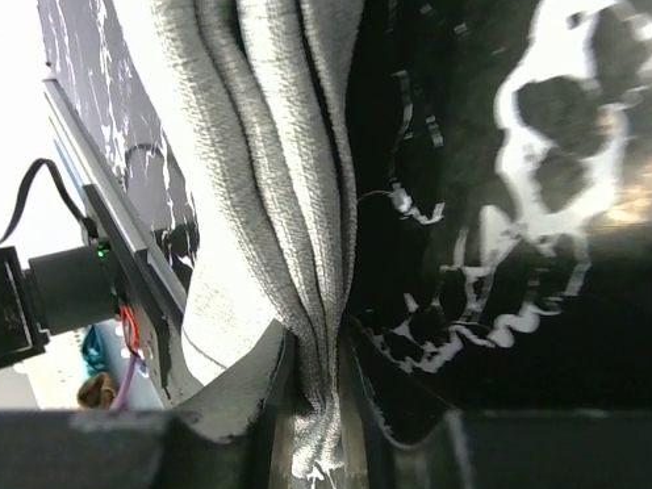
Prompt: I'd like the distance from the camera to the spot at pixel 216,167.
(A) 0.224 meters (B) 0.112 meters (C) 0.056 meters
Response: (B) 0.112 meters

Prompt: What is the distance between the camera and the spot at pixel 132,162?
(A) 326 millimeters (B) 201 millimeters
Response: (A) 326 millimeters

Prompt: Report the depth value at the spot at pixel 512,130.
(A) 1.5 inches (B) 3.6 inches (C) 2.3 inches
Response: (B) 3.6 inches

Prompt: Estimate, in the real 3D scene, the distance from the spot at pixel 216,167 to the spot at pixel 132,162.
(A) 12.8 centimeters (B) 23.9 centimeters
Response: (B) 23.9 centimeters

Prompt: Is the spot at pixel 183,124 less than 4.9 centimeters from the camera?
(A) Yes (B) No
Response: (B) No

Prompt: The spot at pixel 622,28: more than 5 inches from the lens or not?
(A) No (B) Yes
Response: (A) No

